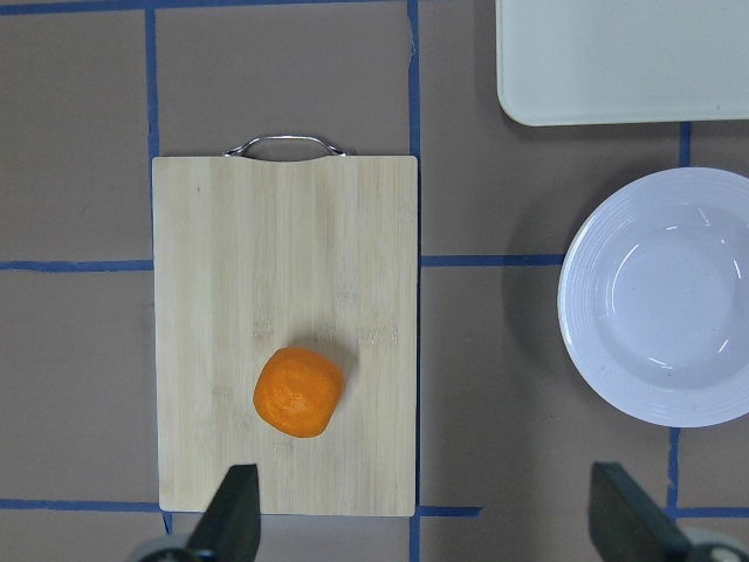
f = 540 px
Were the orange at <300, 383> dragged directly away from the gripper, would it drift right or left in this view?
left
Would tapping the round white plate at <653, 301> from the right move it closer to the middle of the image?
yes
